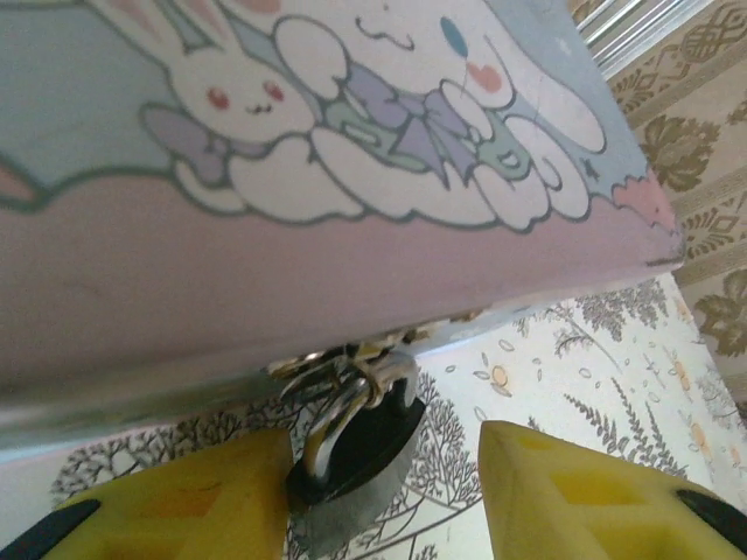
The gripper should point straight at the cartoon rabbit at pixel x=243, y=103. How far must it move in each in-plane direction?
For a straight-on approach to the cartoon rabbit at pixel x=243, y=103, shift the end effector 0.015 m left and 0.068 m up.
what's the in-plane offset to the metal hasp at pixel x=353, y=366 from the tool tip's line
To point right at the metal hasp at pixel x=353, y=366, I need to shift 0.006 m left and 0.028 m up.
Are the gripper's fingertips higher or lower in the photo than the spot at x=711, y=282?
The gripper's fingertips are lower in the photo.
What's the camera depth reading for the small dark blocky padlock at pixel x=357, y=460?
Measured from the camera, the small dark blocky padlock at pixel x=357, y=460 is 0.087 m away.
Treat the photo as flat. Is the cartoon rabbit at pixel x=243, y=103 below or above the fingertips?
The cartoon rabbit at pixel x=243, y=103 appears above the fingertips in the photo.
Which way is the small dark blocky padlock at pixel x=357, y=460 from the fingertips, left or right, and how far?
Taken left-right from the claw, the small dark blocky padlock at pixel x=357, y=460 is located 0.006 m left.
